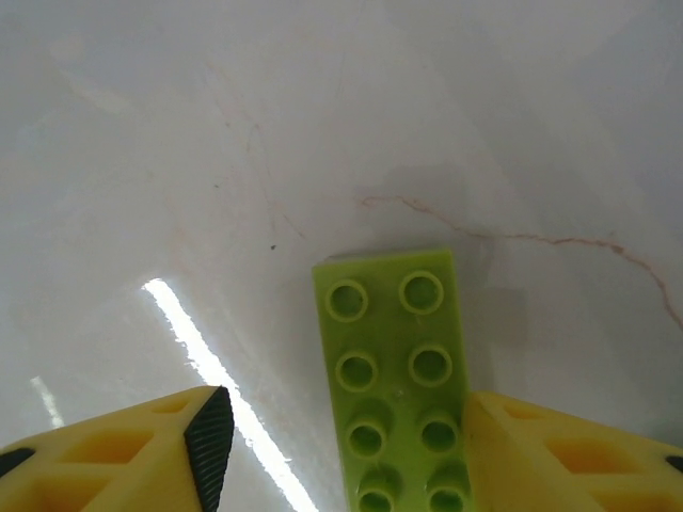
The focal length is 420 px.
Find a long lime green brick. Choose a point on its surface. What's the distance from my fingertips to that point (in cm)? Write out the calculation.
Where the fingertips would meet: pixel (345, 406), depth ≈ 9.4 cm
Long lime green brick: pixel (387, 306), depth ≈ 9.5 cm
Ahead = object depth - fingertip depth = 9.5 - 9.4 = 0.1 cm
Right of the fingertips ≈ 1.0 cm
Down from the fingertips ≈ -2.2 cm
Total distance = sqrt(ahead^2 + right^2 + down^2) = sqrt(0.1^2 + 1.0^2 + (-2.2)^2) = 2.4 cm
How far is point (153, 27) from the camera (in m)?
0.114
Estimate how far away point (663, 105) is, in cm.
9.7
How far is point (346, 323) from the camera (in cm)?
9.7
